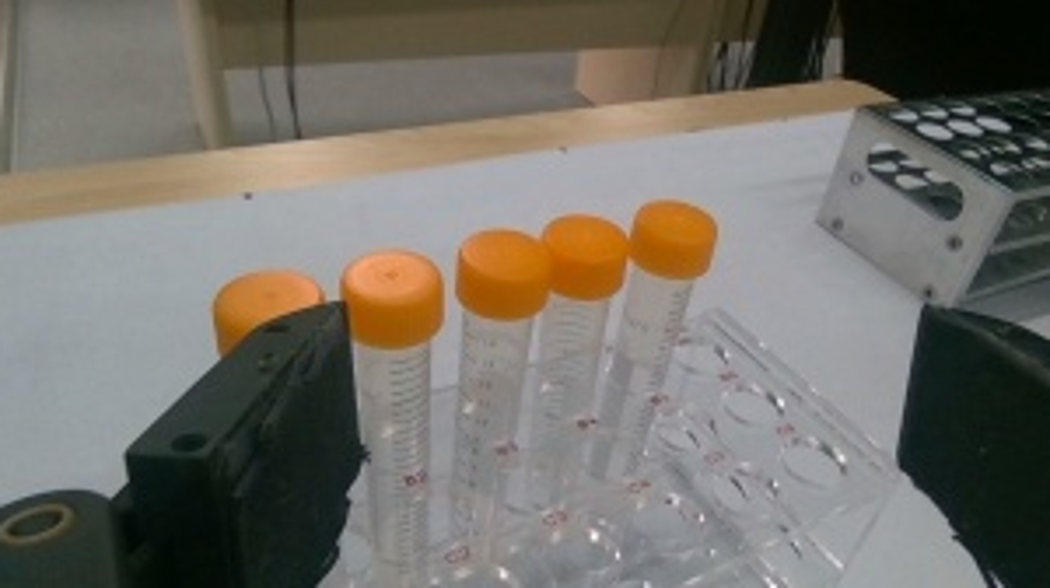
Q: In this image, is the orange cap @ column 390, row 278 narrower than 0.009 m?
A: No.
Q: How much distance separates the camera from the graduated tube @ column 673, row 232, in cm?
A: 18.3 cm.
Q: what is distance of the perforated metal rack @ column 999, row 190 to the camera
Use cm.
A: 35.2 cm.
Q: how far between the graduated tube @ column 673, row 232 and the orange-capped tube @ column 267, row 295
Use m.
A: 0.094 m.
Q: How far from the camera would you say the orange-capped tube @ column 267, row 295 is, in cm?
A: 13.7 cm.
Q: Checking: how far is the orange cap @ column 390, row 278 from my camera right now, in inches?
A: 6.0 in.
